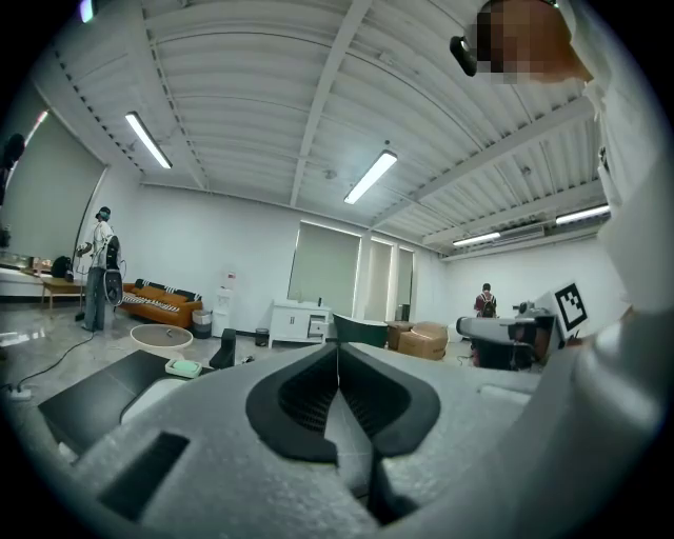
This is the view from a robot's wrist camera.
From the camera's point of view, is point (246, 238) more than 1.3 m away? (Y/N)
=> Y.
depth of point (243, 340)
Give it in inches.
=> 97.7 in.
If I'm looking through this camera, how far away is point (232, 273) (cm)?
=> 253.3 cm.
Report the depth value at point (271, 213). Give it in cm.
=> 318.2 cm.
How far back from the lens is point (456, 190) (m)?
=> 2.154 m.
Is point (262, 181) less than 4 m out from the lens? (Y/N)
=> Y.
